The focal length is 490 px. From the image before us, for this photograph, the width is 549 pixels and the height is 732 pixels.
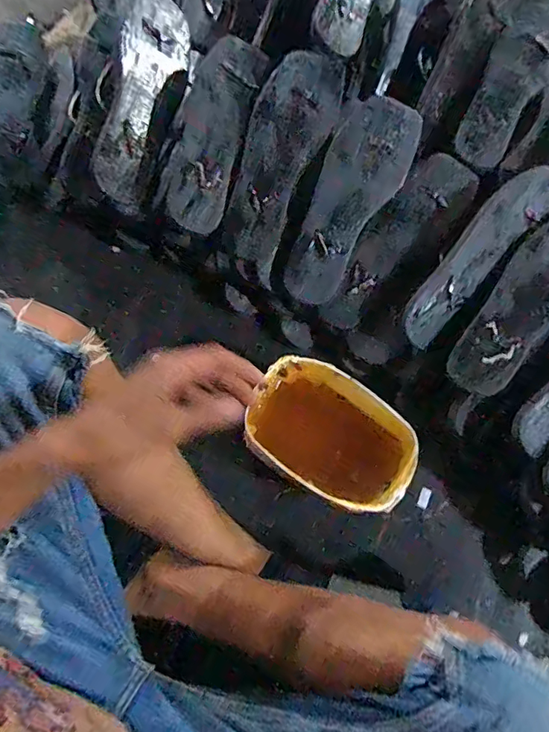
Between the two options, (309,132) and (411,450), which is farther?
(309,132)

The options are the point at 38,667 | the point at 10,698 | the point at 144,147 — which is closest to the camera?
the point at 10,698

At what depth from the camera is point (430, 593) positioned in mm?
617

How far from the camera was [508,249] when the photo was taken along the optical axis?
1.915 ft

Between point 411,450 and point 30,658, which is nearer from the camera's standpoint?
point 30,658

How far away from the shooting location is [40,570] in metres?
0.444

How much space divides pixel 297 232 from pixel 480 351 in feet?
0.853

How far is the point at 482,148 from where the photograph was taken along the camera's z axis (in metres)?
0.604

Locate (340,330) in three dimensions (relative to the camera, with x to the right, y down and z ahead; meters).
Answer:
(0.087, -0.047, 0.638)

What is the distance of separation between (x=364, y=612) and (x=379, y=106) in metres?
0.567

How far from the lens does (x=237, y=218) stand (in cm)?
60.6

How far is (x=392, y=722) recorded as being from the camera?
392 mm

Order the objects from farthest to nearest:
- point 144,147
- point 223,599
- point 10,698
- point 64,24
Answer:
point 64,24, point 144,147, point 223,599, point 10,698

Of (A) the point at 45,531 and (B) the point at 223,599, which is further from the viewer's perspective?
(B) the point at 223,599

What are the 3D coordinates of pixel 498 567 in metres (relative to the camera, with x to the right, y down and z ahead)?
(0.279, 0.250, 0.604)

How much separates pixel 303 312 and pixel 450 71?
35.2 centimetres

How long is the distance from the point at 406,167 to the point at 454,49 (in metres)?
0.166

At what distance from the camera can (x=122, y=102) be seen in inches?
22.38

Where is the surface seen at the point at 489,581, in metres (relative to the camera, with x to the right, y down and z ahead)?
(0.267, 0.268, 0.604)

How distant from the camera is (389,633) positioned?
0.433 m

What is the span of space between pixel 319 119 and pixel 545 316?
35.8 cm

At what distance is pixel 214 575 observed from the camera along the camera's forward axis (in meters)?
0.515

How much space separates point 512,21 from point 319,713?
2.630ft
